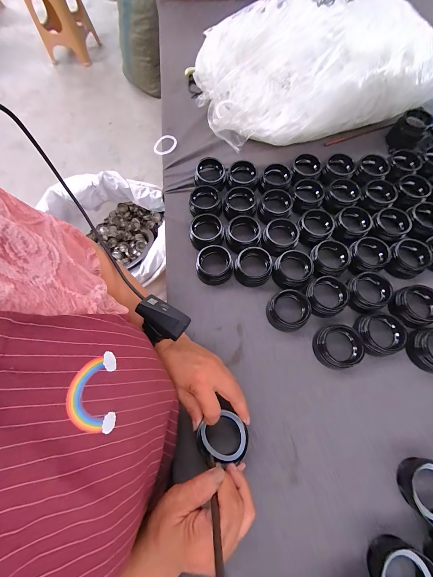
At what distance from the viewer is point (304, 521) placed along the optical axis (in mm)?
289

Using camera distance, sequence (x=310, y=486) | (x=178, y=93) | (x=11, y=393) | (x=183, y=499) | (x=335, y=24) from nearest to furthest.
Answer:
(x=11, y=393) < (x=183, y=499) < (x=310, y=486) < (x=335, y=24) < (x=178, y=93)

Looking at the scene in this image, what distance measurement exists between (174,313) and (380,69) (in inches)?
21.97

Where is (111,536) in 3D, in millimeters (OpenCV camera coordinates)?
(-84, 198, 179)

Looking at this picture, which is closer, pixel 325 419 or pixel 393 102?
pixel 325 419

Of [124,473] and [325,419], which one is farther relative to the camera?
[325,419]

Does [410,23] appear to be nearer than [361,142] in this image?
Yes

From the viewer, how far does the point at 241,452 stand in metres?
0.29

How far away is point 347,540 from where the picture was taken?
0.28 m

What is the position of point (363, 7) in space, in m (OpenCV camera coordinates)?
(0.252, -0.480, 0.383)

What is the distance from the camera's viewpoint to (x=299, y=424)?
0.33 meters

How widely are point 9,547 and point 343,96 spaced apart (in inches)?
27.27

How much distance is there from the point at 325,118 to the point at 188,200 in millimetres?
318

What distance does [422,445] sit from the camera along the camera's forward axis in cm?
31.5

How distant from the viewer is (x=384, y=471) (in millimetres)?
303

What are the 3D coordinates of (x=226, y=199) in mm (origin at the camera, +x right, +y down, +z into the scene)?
(21, -181, 454)

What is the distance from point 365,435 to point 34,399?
0.40 m

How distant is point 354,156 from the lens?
53.8cm

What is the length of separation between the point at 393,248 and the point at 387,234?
0.03 meters

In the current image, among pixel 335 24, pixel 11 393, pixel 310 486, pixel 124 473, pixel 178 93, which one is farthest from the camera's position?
pixel 178 93

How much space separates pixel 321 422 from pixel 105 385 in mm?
303

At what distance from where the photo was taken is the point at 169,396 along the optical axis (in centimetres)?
27.1

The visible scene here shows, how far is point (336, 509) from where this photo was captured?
0.29 meters
